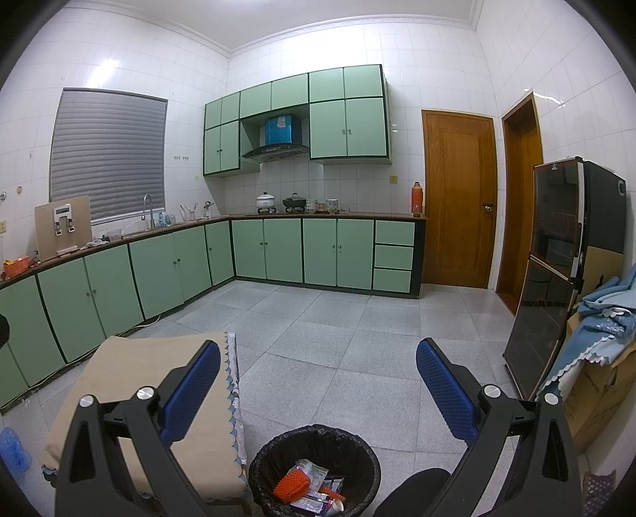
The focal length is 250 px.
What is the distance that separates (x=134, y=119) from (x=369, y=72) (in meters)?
2.492

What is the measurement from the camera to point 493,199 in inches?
84.29

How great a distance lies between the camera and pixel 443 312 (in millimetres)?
1946

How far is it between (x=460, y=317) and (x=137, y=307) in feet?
9.030

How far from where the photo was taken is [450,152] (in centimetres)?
218.0

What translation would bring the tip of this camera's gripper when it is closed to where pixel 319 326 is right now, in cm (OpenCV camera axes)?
(0.7, 39.3, 170.1)

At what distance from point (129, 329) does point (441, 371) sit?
2211mm

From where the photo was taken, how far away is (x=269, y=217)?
2528mm

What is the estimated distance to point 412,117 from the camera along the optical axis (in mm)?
2214

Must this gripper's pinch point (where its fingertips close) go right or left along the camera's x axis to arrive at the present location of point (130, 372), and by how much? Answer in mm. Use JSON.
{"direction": "left", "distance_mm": 564}

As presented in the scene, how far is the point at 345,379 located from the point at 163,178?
269.6cm

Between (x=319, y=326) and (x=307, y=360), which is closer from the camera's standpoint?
(x=307, y=360)

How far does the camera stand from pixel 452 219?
2383 mm

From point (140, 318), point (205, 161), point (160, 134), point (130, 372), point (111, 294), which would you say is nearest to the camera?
point (130, 372)

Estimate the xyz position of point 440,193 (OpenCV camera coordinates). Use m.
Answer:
(1.344, -0.844, 2.351)

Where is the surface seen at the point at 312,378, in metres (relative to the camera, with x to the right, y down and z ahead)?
(-0.032, 0.601, 1.273)

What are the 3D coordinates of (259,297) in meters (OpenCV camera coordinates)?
(-0.595, 0.276, 2.410)

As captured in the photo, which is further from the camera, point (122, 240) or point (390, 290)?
point (390, 290)

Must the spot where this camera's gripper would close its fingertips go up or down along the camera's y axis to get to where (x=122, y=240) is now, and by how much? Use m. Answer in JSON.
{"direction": "up", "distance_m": 0.267}

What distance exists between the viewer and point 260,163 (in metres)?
2.937

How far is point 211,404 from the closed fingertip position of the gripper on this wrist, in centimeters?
50.6

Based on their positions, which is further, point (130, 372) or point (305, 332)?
point (305, 332)

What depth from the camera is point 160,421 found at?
63mm

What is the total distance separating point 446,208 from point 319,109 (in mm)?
1723

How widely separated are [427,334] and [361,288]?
90.1 cm

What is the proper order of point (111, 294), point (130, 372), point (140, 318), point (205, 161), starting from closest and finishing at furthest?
point (130, 372) < point (111, 294) < point (140, 318) < point (205, 161)

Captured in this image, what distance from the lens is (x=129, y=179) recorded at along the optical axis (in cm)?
180.3
